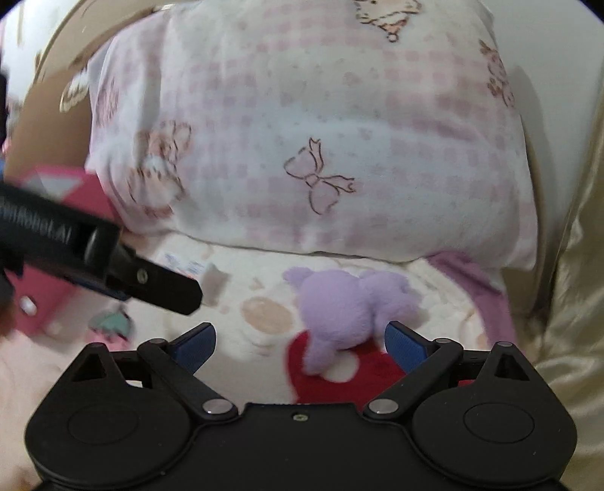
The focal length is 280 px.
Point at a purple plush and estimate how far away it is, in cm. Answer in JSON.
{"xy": [344, 309], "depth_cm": 21.9}
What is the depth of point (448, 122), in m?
0.227
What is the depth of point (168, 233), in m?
0.344
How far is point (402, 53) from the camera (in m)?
0.222
